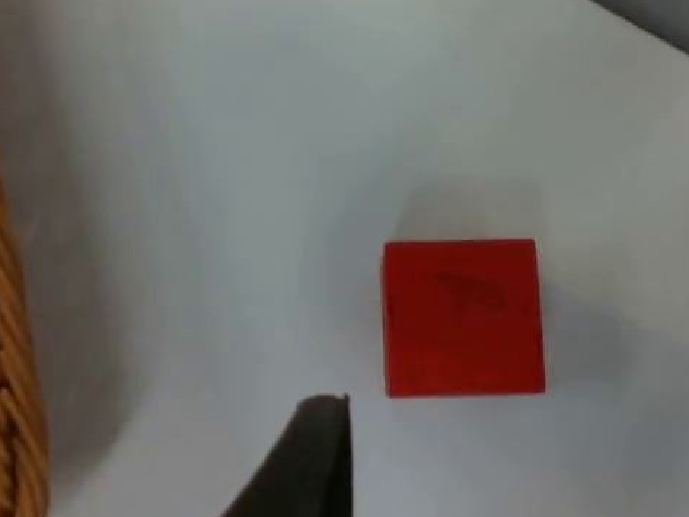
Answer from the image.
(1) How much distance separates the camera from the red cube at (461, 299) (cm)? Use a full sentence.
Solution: The camera is separated from the red cube at (461, 299) by 27.8 cm.
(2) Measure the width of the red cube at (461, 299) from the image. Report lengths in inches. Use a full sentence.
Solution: Side to side, the width of the red cube at (461, 299) is about 1.9 in.
